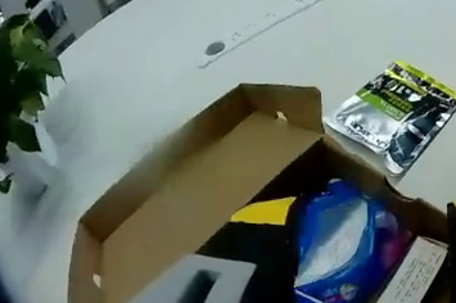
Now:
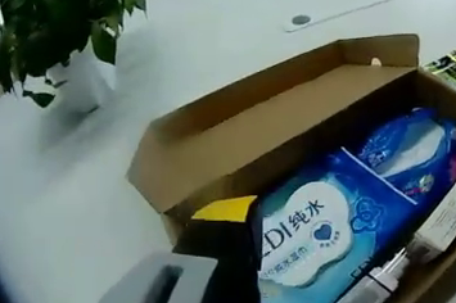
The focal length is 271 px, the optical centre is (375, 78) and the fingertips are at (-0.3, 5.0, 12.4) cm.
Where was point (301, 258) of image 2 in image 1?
out of view
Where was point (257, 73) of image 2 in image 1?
[158, 147]
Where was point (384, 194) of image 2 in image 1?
out of view
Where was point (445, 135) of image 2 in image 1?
[367, 224]
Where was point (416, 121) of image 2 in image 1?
[332, 204]
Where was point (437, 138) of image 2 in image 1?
[361, 224]
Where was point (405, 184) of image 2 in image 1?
[323, 291]
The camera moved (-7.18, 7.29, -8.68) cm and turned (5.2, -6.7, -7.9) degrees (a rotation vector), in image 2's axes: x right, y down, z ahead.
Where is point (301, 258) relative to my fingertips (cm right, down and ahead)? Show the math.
In image 1: out of view, so can't triangulate
Estimated depth ≈ 17.4 cm
Right of the camera ≈ -5.8 cm
Down from the camera ≈ 14.2 cm
Offset = (right, down, depth) − fingertips = (-5.8, 14.2, 17.4) − (-0.3, 5.0, 12.4) = (-5.5, 9.2, 5.0) cm
Between the fingers? no
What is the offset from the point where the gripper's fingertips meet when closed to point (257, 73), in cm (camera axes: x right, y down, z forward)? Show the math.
In image 1: (158, 147)
Lens distortion: too large to triangulate
Estimated depth ≈ 33.1 cm
Right of the camera ≈ -15.4 cm
Down from the camera ≈ -0.6 cm
Offset = (right, down, depth) − fingertips = (-15.4, -0.6, 33.1) − (-0.3, 5.0, 12.4) = (-15.1, -5.6, 20.7) cm
Between the fingers? no
